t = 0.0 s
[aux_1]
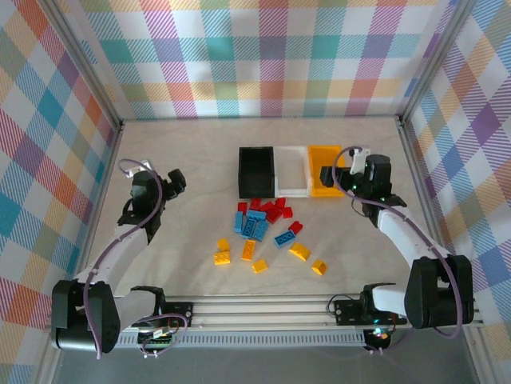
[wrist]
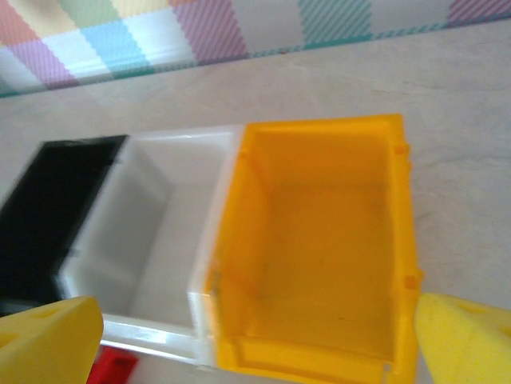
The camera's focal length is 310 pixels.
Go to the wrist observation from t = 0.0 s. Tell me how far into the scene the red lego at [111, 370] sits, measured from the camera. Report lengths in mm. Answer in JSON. {"result_mm": 241}
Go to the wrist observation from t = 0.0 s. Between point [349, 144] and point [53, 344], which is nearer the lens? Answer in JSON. {"result": "point [53, 344]"}
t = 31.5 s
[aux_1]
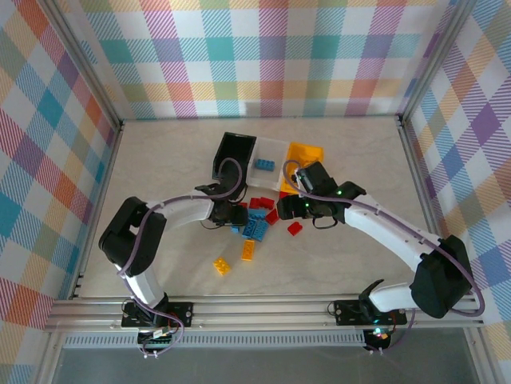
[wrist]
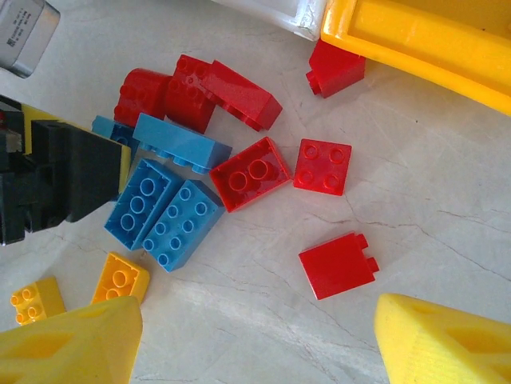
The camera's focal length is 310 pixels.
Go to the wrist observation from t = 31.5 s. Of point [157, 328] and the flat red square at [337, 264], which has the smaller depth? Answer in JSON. {"result": "flat red square at [337, 264]"}
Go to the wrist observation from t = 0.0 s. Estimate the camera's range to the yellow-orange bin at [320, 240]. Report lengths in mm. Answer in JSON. {"result_mm": 271}
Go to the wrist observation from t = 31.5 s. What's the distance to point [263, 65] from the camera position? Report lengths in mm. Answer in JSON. {"result_mm": 228}
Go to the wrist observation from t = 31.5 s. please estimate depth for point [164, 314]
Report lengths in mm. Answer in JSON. {"result_mm": 252}
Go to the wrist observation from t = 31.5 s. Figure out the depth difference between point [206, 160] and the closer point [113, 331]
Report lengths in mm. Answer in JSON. {"result_mm": 129}
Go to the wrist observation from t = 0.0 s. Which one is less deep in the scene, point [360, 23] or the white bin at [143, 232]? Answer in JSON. {"result": "white bin at [143, 232]"}
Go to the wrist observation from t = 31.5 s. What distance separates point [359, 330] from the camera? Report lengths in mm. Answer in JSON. {"result_mm": 206}
